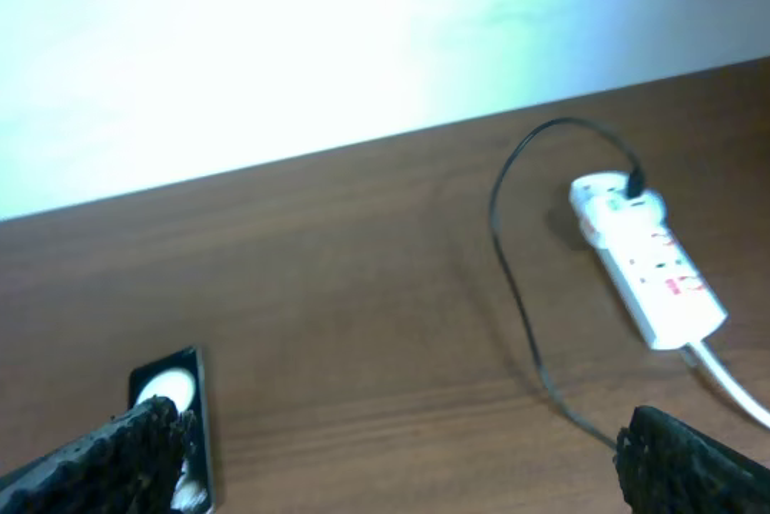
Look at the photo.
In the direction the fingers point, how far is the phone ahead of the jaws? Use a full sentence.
The phone lies ahead of the gripper tips, along the gripper axis, by 28.6 cm.
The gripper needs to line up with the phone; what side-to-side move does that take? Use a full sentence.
The sideways correction needed to align the end effector with the phone is 23.1 cm to the left.
